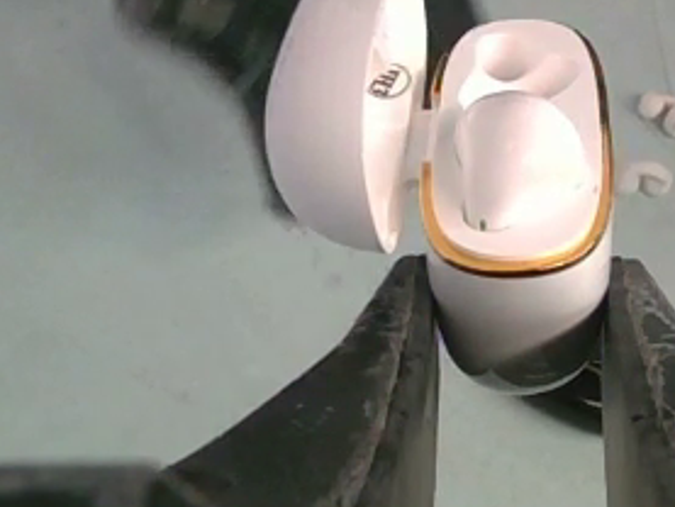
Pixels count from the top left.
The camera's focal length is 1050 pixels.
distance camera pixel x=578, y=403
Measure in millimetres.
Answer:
377 millimetres
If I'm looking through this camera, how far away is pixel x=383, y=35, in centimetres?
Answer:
12 centimetres
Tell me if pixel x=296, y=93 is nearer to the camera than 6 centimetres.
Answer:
No
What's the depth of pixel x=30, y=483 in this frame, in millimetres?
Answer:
38 millimetres
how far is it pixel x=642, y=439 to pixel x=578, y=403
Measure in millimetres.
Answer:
296 millimetres
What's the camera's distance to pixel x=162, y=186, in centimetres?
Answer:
42 centimetres
